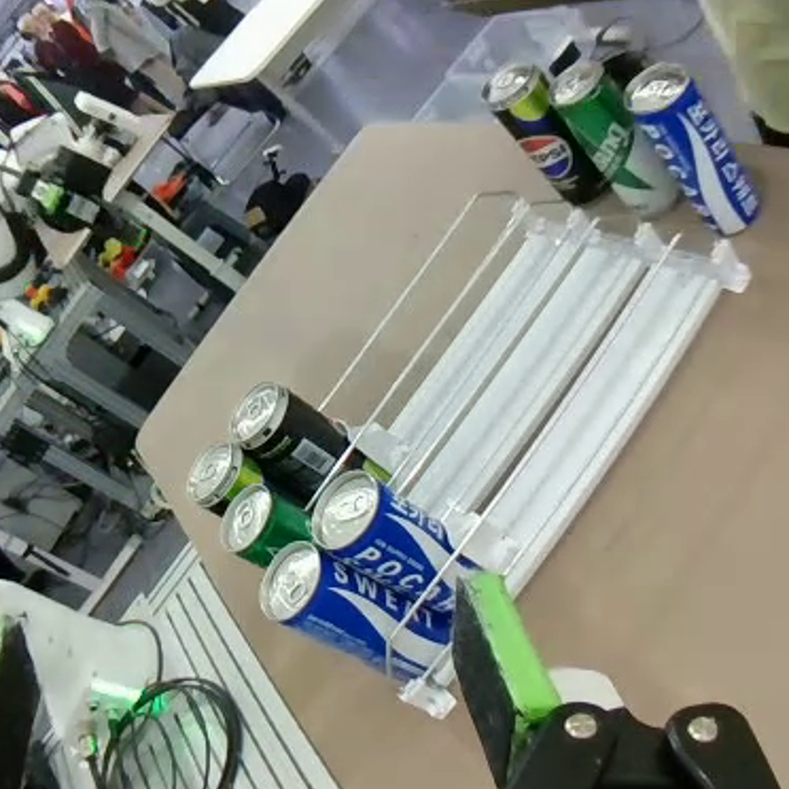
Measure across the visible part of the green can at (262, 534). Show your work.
Actual span ≈ 4.9 cm
Endpoints: (247, 561), (283, 499)
Span in pixels = √((283 - 247)² + (561 - 499)²) = 72 px
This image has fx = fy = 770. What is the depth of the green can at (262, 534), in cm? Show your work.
Distance = focal length × actual span / span in pixels = 770 × 4.9 / 72 = 52.4 cm
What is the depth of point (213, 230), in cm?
326.8
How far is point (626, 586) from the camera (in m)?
0.439
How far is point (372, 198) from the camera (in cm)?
95.8
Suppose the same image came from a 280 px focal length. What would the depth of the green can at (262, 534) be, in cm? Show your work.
Distance = focal length × actual span / span in pixels = 280 × 4.9 / 72 = 19.1 cm
